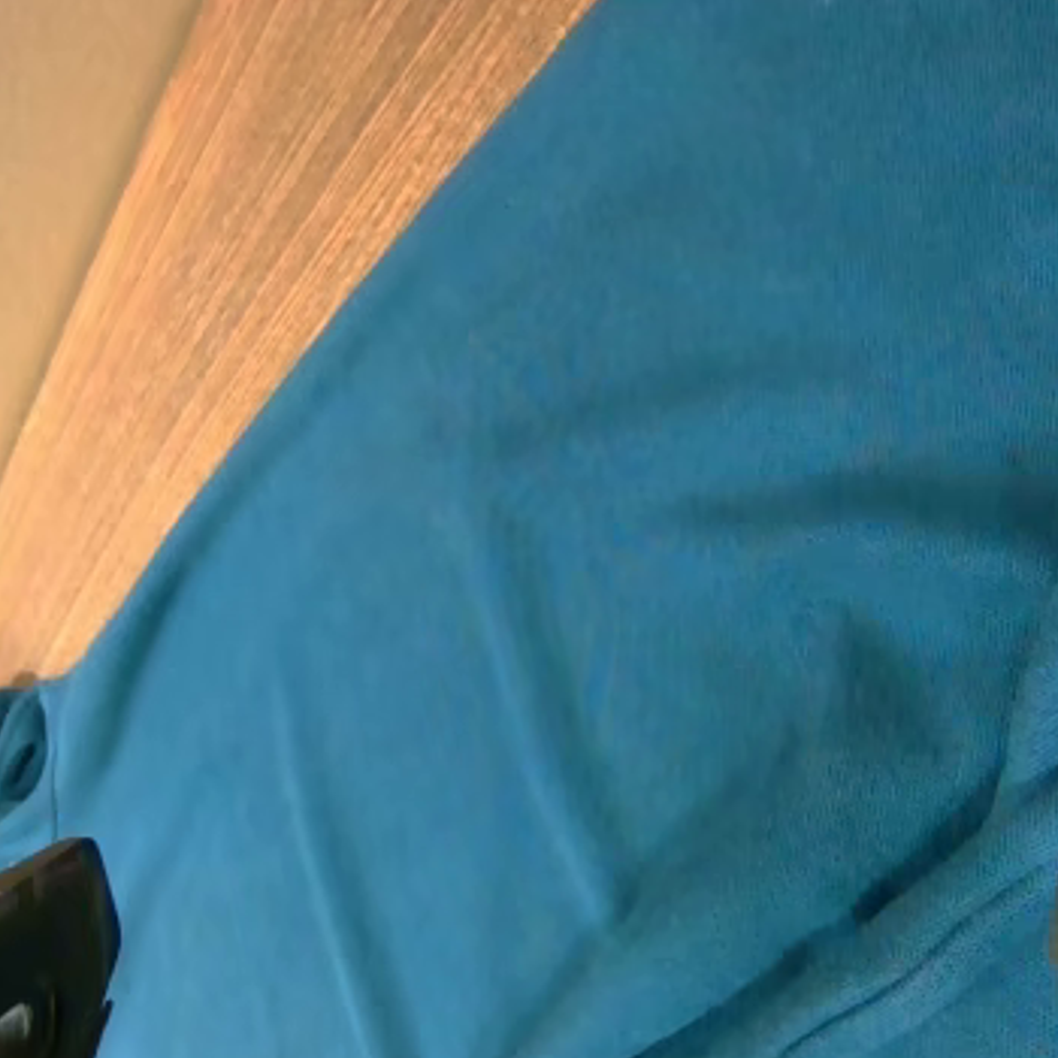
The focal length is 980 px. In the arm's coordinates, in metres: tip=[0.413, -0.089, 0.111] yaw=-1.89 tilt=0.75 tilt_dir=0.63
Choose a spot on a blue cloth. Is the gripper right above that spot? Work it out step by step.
Blue cloth: at (893, 500)
Where the gripper would land: (976, 706)
Error right in the image: about -0.018 m
Error up in the image: about 0.041 m
Image right, in the arm's axes = (cos(yaw), sin(yaw)) = (cos(-1.89), sin(-1.89)) = (-0.314, -0.949)
Image up, in the arm's axes = (-sin(yaw), cos(yaw)) = (0.949, -0.314)
Move = error right * image right + error up * image up = -0.018 * (-0.314, -0.949) + 0.041 * (0.949, -0.314) = (0.045, 0.004) m
Goal = tip + move = (0.413, -0.089) + (0.045, 0.004) = (0.458, -0.085) m
Distance to move = sqrt(0.045^2 + 0.004^2) = 0.045 m
Lined up (within 0.02 m)? 0.045 >= 0.02, so no
